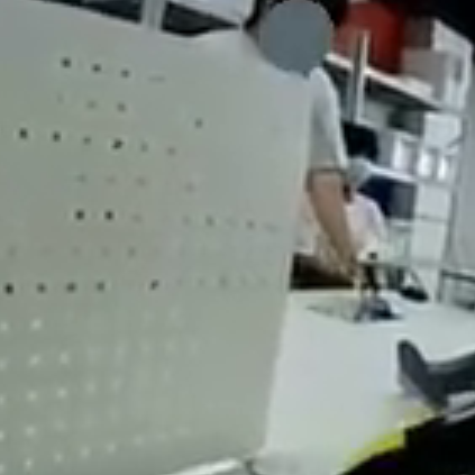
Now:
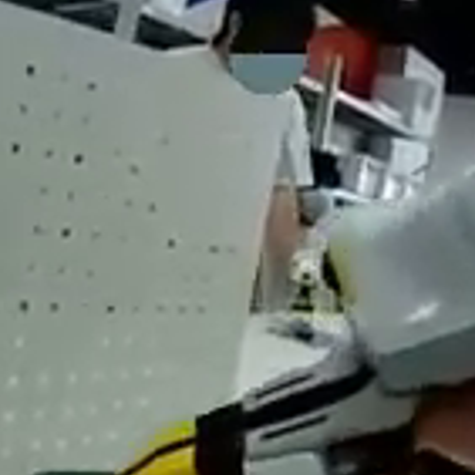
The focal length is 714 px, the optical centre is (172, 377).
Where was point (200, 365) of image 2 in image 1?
[245, 335]
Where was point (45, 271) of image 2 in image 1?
[89, 253]
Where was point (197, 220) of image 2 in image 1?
[233, 198]
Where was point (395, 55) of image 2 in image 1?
[422, 29]
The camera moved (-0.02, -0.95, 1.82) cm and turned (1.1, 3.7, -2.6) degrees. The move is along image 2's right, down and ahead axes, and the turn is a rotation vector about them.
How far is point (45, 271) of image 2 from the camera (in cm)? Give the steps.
In image 1: (89, 253)
Lens distortion: small
Corrected for the turn = (89, 253) rotated by (-1.1, -3.7, 2.6) degrees = (48, 261)
Parallax in y = 261 - 271 = -10 px
Pixels from centre = 261 - 377 = -116 px
Depth = (focal length * move down - pixels from centre * move ahead) / parallax = (714 * (-0.95) - (-116) * 1.82) / (-10) = (-678.3 - (-211.12)) / (-10) = -467.18 / (-10) = 46.7 cm
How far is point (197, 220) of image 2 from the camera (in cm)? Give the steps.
In image 1: (233, 198)
Lens distortion: small
Corrected for the turn = (233, 198) rotated by (-1.1, -3.7, 2.6) degrees = (194, 215)
Parallax in y = 215 - 220 = -5 px, too small to triangulate
Depth ~ 56.4 cm
